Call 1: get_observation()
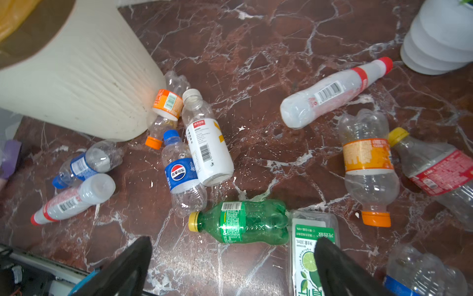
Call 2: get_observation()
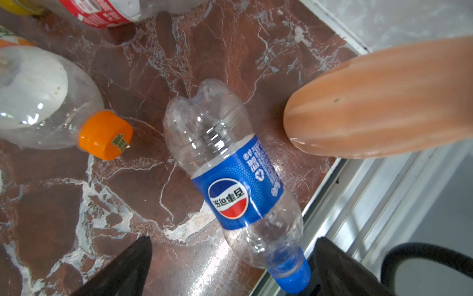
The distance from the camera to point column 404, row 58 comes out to 3 inches.
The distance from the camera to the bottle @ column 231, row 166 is 4 inches.
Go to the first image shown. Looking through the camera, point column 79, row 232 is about 15 inches away.
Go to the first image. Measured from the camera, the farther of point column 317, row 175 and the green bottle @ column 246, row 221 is point column 317, row 175.
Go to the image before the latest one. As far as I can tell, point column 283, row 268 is 11 inches from the camera.
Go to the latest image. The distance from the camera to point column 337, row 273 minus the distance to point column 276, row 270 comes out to -2 inches.
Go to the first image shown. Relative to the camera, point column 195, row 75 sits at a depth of 16 inches.
